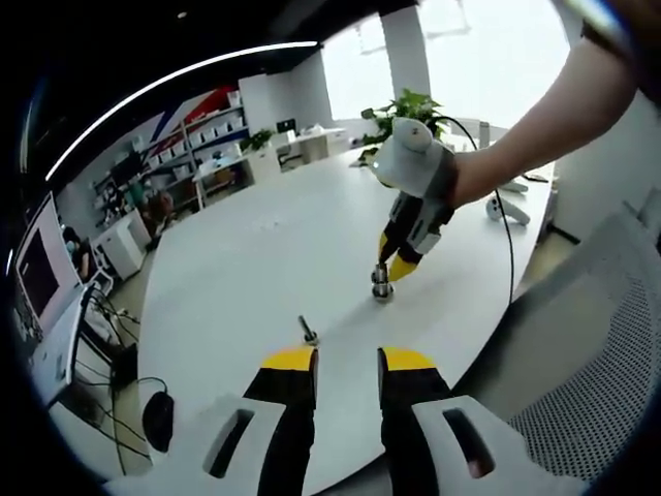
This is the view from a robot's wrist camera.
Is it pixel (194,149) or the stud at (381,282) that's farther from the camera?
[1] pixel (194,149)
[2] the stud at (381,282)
[1]
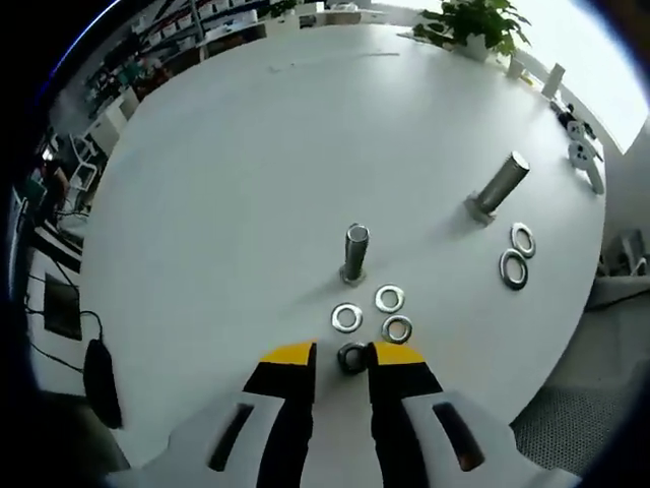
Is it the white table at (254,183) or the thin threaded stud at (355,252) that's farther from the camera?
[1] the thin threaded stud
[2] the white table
[2]
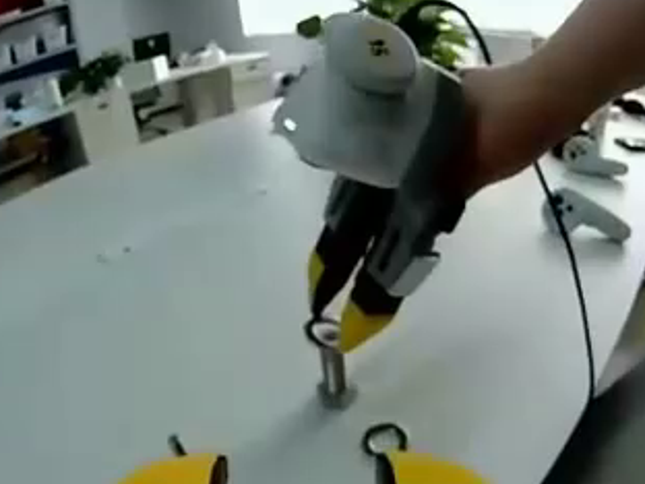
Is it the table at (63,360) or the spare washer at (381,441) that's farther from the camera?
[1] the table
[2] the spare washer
[1]
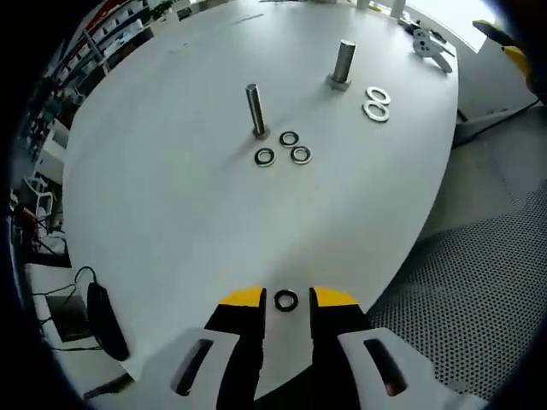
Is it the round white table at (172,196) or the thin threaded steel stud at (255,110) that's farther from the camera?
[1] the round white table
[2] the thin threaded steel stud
[1]
